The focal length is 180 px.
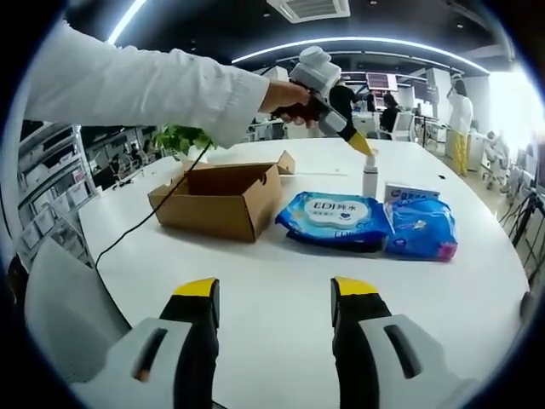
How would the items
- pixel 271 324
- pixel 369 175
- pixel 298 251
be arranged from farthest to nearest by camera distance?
pixel 369 175 > pixel 298 251 > pixel 271 324

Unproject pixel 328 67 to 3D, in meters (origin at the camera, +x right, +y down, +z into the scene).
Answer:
(0.085, -0.210, 0.214)

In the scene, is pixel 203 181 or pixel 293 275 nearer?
pixel 293 275

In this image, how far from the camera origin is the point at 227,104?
21.3cm

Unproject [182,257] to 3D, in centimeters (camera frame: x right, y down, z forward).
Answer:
(-16.8, 10.3, 29.0)

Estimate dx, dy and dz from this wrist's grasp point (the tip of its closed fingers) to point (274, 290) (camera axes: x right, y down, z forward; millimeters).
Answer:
(-10, 59, 86)

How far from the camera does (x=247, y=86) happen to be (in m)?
0.210

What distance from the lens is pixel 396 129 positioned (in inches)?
76.42

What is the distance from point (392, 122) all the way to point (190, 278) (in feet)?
9.148

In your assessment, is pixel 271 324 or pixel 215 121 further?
pixel 215 121

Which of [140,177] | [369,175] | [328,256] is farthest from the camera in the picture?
[140,177]

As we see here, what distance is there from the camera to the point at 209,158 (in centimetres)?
100.7

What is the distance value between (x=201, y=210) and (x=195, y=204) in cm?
1.5

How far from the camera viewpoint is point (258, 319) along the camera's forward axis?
178mm

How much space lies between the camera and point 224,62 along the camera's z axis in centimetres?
351.7

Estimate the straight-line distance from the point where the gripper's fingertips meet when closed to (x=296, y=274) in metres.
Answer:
0.114

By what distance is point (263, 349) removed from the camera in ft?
0.464

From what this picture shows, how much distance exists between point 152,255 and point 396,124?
2.772m

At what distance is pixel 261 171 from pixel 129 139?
22.631 ft

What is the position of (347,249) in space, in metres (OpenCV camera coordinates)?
(0.113, 0.073, 0.253)

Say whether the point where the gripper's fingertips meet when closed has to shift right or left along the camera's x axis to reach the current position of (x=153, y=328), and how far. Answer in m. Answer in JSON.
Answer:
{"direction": "left", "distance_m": 0.062}

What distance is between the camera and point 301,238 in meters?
0.274

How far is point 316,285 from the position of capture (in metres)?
0.209

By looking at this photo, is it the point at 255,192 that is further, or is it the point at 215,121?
the point at 255,192

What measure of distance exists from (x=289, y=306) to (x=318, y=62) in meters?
0.345

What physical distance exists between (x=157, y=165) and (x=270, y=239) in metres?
1.463

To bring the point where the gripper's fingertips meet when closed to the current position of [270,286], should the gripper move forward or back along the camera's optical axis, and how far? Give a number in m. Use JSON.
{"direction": "forward", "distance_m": 0.092}
